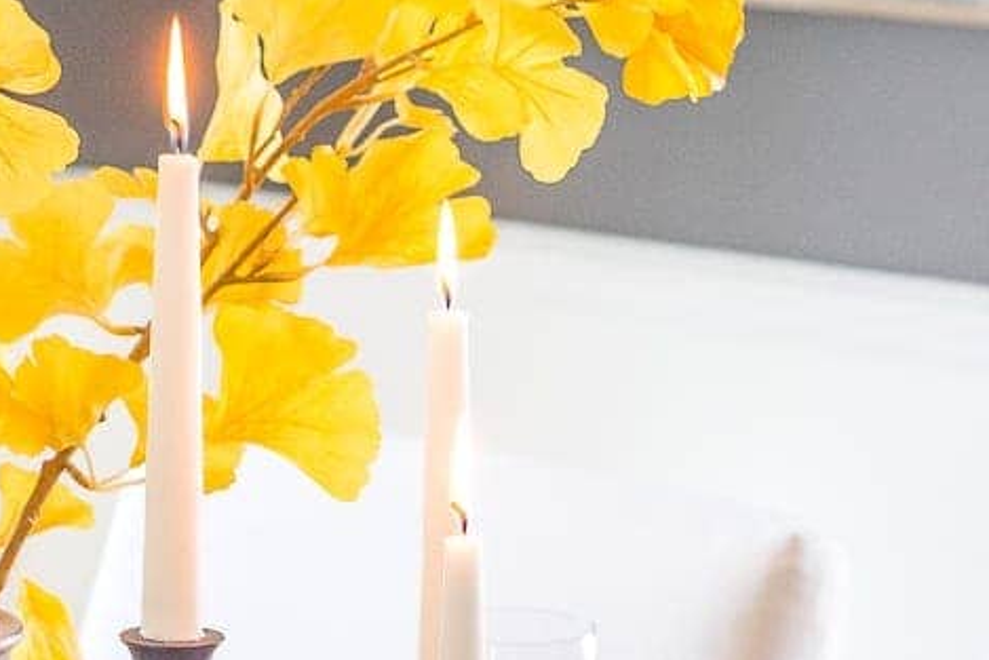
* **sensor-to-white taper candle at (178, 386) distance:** 1.7 m
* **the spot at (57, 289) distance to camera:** 1.8 m
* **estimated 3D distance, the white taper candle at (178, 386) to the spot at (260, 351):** 0.1 m
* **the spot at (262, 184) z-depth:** 1.9 m
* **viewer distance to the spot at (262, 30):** 1.8 m
